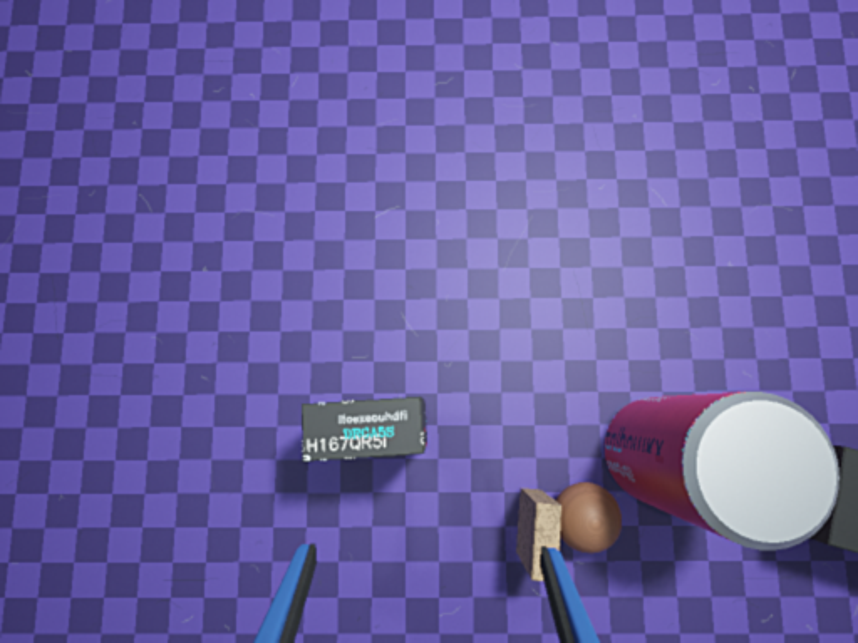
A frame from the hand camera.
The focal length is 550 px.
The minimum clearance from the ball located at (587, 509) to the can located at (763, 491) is 10 millimeters.
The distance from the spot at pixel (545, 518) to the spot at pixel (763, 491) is 104 millimeters.
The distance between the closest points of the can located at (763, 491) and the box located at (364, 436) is 112 millimeters.
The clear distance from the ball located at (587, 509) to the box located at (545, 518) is 4 millimeters.
